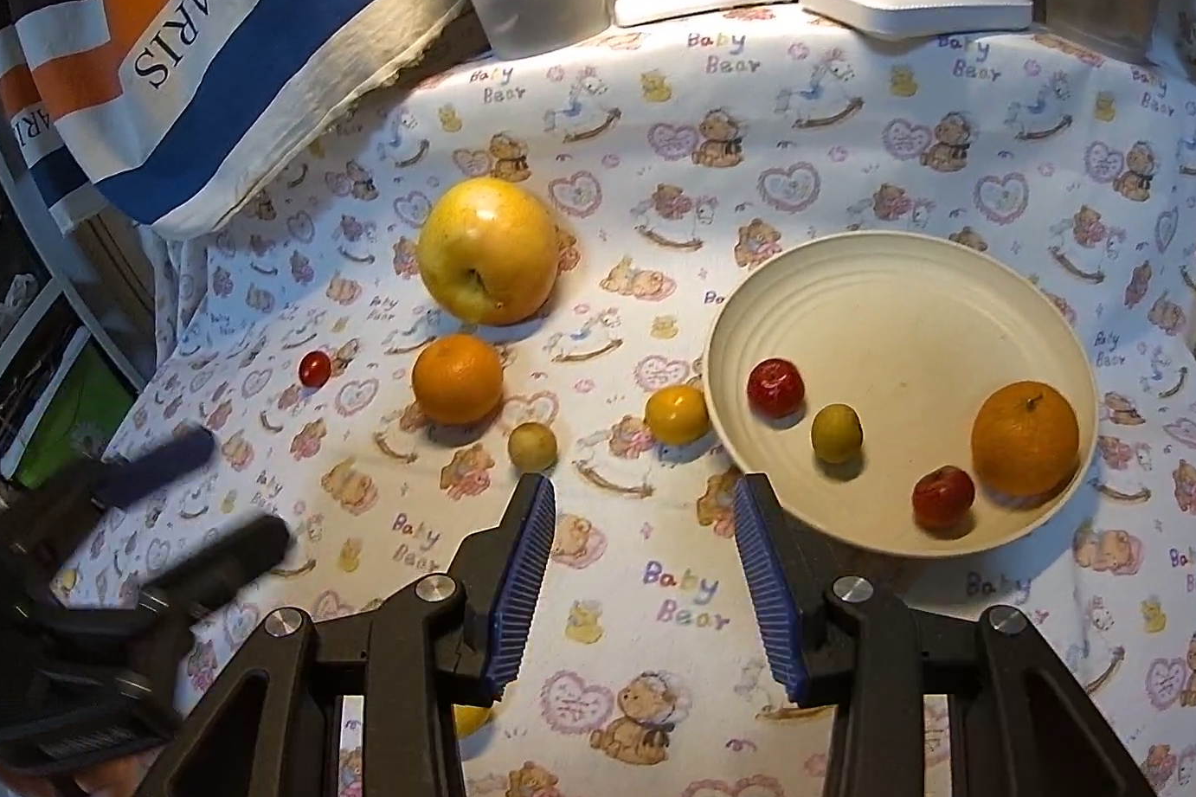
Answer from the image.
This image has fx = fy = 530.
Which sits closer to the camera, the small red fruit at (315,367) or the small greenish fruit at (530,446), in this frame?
the small greenish fruit
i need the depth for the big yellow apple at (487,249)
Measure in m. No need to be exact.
approx. 0.28 m
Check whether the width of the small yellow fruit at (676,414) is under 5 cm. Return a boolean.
true
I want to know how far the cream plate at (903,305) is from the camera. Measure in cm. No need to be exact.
approx. 27 cm
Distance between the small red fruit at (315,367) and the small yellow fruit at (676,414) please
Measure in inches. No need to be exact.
approx. 10 in
